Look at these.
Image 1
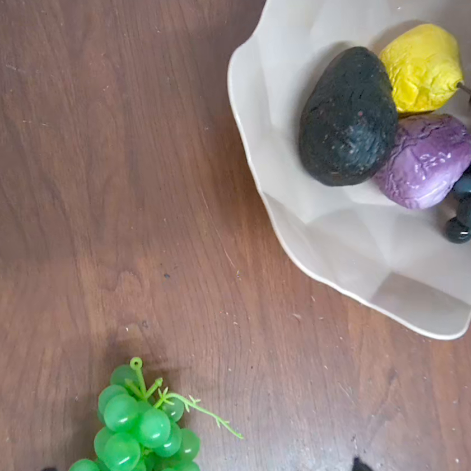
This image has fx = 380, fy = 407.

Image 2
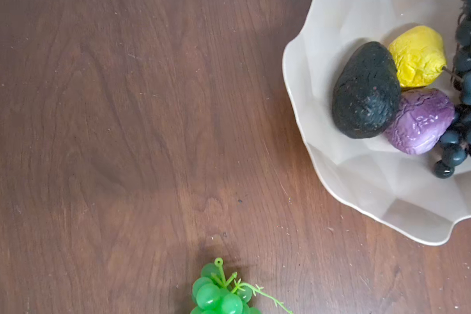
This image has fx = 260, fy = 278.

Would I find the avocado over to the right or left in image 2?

right

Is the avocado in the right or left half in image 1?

right

